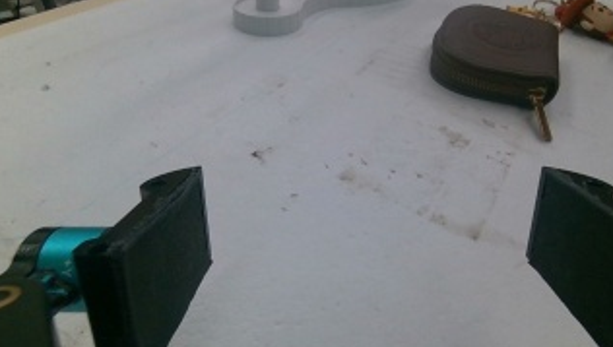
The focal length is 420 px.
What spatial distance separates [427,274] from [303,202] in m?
0.07

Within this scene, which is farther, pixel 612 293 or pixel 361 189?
pixel 361 189

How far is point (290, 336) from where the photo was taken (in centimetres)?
15.3

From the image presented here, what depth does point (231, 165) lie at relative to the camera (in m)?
0.23

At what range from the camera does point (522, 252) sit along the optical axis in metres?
0.18

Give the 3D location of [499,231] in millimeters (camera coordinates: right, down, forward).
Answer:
(91, 27, 192)

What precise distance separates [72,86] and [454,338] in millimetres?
272

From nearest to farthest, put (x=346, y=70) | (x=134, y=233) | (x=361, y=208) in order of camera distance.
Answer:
(x=134, y=233) < (x=361, y=208) < (x=346, y=70)

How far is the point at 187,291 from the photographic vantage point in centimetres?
9.1

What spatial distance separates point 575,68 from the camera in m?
0.32

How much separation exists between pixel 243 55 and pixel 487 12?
0.632 ft

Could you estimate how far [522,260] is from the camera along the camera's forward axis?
0.18 meters

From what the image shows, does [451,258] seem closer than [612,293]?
No

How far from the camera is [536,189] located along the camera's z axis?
0.705 ft

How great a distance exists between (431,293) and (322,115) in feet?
0.44

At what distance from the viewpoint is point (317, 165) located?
22.6 centimetres

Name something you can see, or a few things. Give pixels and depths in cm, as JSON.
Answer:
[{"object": "pouch", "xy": [497, 49], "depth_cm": 28.1}]

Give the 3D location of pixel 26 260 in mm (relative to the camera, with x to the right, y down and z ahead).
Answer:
(-50, 16, 78)
